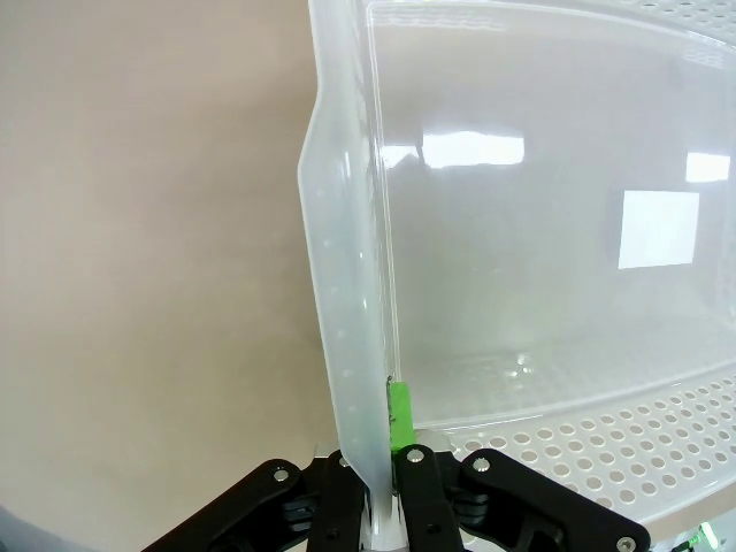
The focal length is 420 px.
The camera sees the basket at (346, 289) at a depth of eight centimetres.
The z-distance from the camera to the spot at (607, 291) is seventeen centimetres.
Measured from the camera, the closer of the spot at (671, 83) and the spot at (56, 217) is the spot at (671, 83).
Along the camera's viewing axis, the spot at (454, 186) is sixteen centimetres out.
A straight line from the spot at (451, 27) to the spot at (56, 217) would be twenty-one centimetres long.
As the crow flies, the spot at (286, 362) to the basket at (346, 289) is twelve centimetres.
The range offset of the spot at (115, 423) beyond the spot at (451, 27) is eight centimetres.
